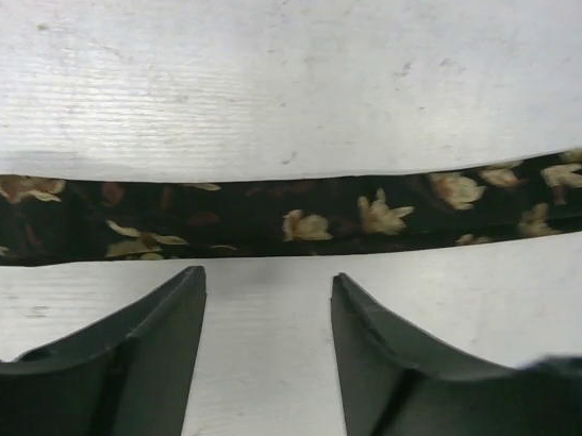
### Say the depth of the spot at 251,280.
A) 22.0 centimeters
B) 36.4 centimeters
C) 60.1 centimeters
A) 22.0 centimeters

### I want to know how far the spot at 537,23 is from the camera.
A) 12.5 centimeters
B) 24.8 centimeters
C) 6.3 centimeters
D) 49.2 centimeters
B) 24.8 centimeters

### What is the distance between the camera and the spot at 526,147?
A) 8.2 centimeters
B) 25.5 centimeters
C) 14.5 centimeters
B) 25.5 centimeters

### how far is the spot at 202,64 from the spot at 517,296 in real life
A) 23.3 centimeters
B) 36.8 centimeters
A) 23.3 centimeters

